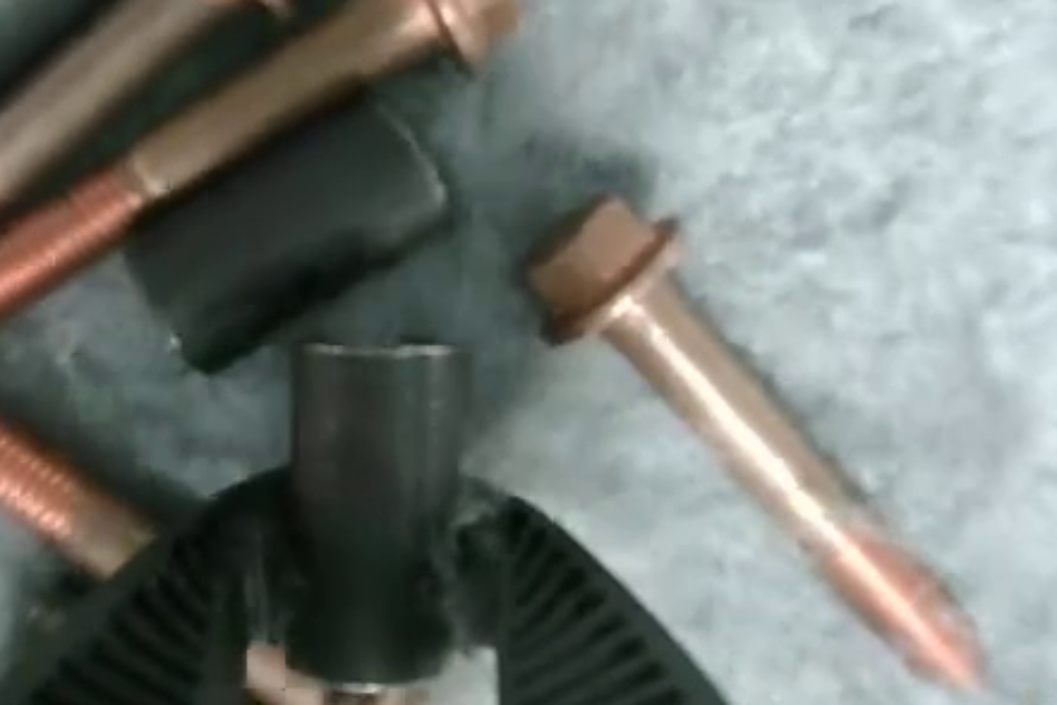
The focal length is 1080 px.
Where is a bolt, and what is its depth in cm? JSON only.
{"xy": [600, 274], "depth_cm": 12.3}
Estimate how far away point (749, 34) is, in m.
0.134
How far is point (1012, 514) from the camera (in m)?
0.137
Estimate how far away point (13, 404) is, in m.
0.132
